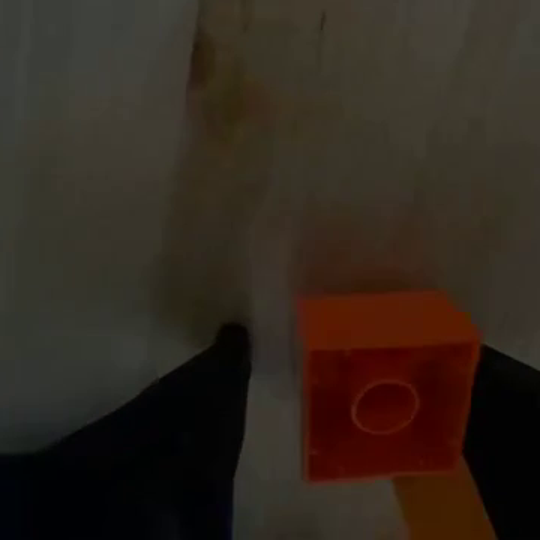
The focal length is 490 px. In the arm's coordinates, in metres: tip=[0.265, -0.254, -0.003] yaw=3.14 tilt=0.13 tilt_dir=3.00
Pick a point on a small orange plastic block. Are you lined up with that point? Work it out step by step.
Small orange plastic block: at (390, 342)
Going straight down, the gripper lands at: (351, 359)
Gap right in the image: about 0.000 m
Gap up in the image: about 0.019 m
Image right, in the arm's axes = (cos(yaw), sin(yaw)) = (cos(3.14), sin(3.14)) = (-1.000, 0.002)
Image up, in the arm's axes = (-sin(yaw), cos(yaw)) = (-0.002, -1.000)
Move = gap right * image right + gap up * image up = 0.000 * (-1.000, 0.002) + 0.019 * (-0.002, -1.000) = (0.000, -0.019) m
Target = tip + move = (0.265, -0.254) + (0.000, -0.019) = (0.265, -0.273) m
Distance to move = sqrt(0.000^2 + (-0.019)^2) = 0.019 m
Lined up (within 0.02 m)? 0.019 < 0.02, so yes
